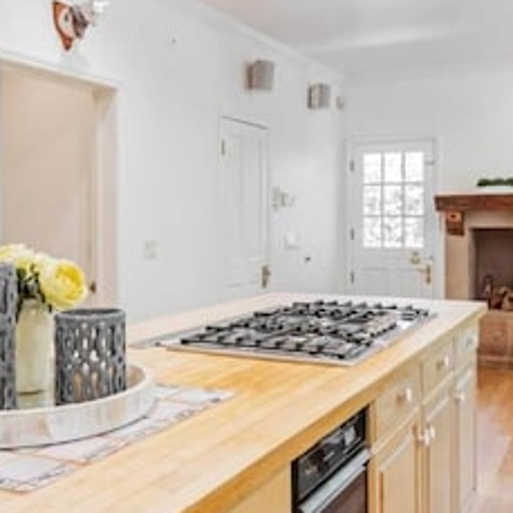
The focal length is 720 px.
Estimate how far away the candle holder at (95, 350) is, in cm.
121.6
